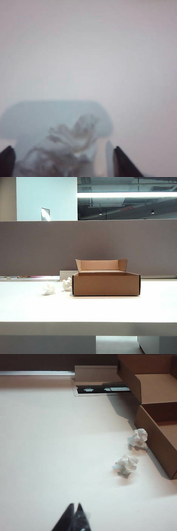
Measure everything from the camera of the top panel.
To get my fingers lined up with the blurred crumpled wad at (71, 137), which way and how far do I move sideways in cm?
0.2cm to the right.
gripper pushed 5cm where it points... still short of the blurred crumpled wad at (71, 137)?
No.
